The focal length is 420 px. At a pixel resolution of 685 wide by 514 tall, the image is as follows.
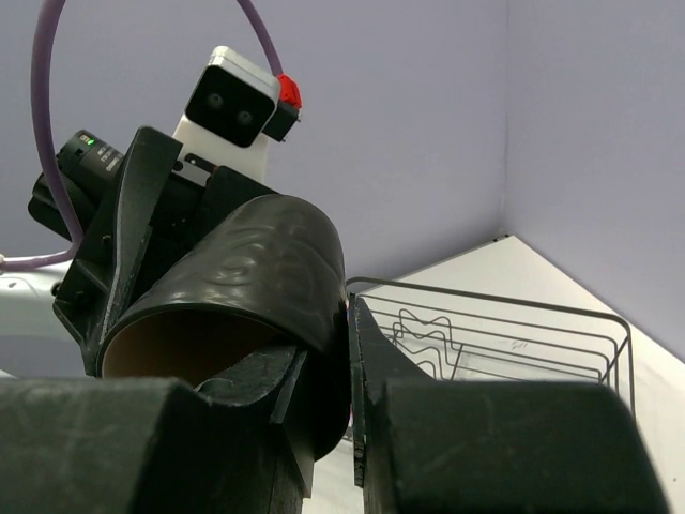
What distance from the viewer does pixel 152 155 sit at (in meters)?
0.205

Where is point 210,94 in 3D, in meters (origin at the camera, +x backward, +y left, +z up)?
(-0.228, 0.077, 0.087)

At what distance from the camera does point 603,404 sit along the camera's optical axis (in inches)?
1.29

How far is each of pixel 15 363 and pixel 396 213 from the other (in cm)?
73.0

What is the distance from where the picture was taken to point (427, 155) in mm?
779

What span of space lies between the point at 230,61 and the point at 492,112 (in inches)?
26.19

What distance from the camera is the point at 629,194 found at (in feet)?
1.914

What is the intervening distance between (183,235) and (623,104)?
57.9 centimetres

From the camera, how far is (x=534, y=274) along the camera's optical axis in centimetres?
78.8

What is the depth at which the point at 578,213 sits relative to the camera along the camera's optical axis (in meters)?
0.695

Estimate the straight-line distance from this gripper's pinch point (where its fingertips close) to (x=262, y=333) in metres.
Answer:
0.027

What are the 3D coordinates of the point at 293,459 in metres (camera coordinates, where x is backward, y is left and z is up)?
(-0.081, 0.011, -0.040)

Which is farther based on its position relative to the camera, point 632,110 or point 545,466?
point 632,110

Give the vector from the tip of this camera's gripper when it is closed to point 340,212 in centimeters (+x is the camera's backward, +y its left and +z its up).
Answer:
(-63.0, 1.4, 9.6)

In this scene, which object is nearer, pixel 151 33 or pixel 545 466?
pixel 545 466

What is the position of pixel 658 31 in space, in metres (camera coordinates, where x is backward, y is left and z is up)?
(-0.472, -0.348, 0.253)

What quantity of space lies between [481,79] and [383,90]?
0.186 metres

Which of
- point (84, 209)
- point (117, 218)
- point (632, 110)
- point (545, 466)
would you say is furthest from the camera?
point (632, 110)

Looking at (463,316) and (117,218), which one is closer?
(117,218)

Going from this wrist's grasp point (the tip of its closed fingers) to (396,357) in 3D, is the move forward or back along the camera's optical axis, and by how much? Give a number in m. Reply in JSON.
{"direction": "back", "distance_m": 0.058}

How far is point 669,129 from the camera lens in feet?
1.634

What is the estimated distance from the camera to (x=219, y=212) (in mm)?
235

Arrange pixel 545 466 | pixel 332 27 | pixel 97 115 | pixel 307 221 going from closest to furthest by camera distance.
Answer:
pixel 545 466, pixel 307 221, pixel 97 115, pixel 332 27

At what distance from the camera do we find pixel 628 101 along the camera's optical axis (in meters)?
0.536

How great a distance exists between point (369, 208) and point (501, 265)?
0.283 metres

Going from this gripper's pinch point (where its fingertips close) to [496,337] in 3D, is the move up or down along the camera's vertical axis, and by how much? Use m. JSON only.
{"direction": "down", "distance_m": 0.117}

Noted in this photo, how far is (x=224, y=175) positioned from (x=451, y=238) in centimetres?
72.8
